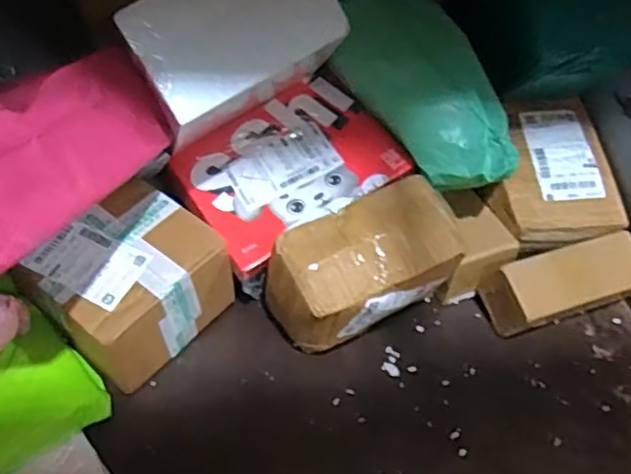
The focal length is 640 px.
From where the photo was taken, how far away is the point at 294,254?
64.9cm

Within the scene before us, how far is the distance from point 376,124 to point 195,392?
14.93 inches

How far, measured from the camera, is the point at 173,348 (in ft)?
2.310

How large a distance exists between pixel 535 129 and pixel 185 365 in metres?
0.515

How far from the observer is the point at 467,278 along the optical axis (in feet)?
2.563

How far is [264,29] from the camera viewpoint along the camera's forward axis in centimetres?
62.5

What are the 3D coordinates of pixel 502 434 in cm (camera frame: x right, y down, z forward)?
(19.6, 20.7, 68.3)

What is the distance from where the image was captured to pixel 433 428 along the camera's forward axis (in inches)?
26.89

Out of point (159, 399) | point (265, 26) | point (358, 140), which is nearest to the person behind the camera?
point (265, 26)

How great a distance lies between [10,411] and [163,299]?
0.187 metres

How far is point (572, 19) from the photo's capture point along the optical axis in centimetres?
69.3

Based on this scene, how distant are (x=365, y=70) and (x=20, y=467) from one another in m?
0.560

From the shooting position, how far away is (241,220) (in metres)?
0.728

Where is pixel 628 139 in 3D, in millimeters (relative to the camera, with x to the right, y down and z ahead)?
(367, -115, 776)

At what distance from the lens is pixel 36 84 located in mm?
498

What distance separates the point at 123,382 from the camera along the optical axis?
0.684m

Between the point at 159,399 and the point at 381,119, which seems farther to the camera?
the point at 381,119

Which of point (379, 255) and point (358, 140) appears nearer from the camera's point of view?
point (379, 255)

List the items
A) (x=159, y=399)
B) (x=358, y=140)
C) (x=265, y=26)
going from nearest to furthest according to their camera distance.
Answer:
(x=265, y=26)
(x=159, y=399)
(x=358, y=140)

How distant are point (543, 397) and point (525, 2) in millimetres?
433

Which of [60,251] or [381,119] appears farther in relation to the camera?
[381,119]

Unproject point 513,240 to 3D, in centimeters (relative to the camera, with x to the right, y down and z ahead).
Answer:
(23.1, 0.4, 76.3)

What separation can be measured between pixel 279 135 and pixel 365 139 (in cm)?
10.6
